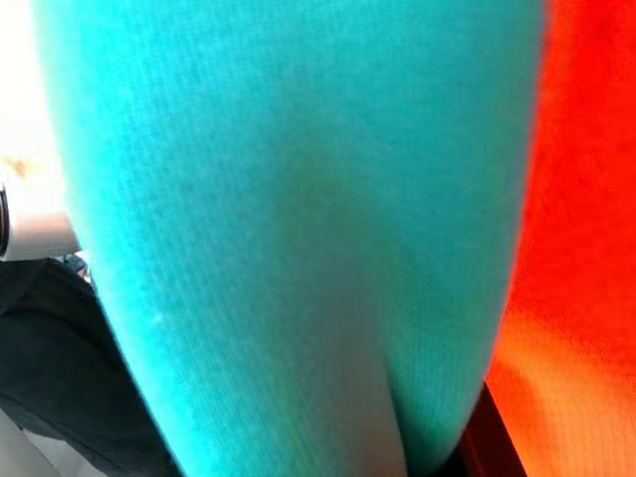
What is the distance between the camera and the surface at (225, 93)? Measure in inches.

It's about 1.9 inches away.

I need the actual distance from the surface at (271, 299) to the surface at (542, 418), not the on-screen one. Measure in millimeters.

Roughly 81 millimeters in a straight line.

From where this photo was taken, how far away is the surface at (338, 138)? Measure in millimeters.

Close to 53 millimeters.

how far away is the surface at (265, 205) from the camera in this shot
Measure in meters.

Estimated at 0.050 meters.

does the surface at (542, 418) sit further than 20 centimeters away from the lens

No

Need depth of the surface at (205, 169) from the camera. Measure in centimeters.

The surface at (205, 169) sits about 4.8 centimeters away.

